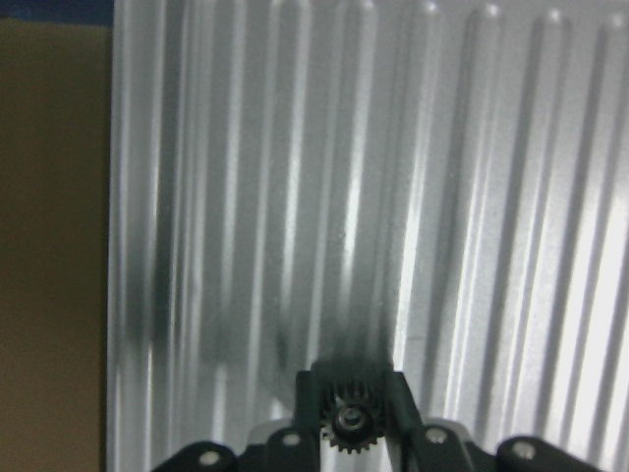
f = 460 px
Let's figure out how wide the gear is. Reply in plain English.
To fit around the gear, the fingers should spread 1.7 centimeters.
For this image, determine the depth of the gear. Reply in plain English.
The gear sits 14.6 centimeters from the camera.
